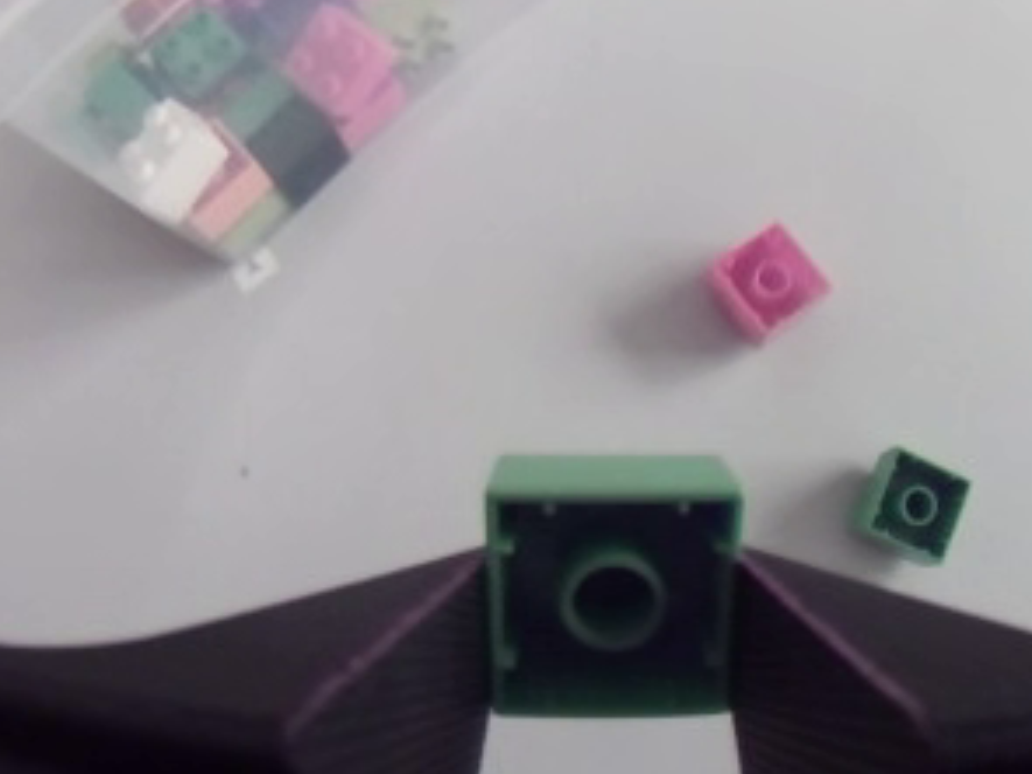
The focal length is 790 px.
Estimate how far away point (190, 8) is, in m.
0.172
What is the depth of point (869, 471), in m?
0.276
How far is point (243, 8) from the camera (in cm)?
18.9
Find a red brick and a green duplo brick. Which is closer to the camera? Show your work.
Red brick: at (767, 278), depth ≈ 27.9 cm
Green duplo brick: at (617, 590), depth ≈ 9.9 cm
Comparison: 9.9 < 27.9
Answer: green duplo brick
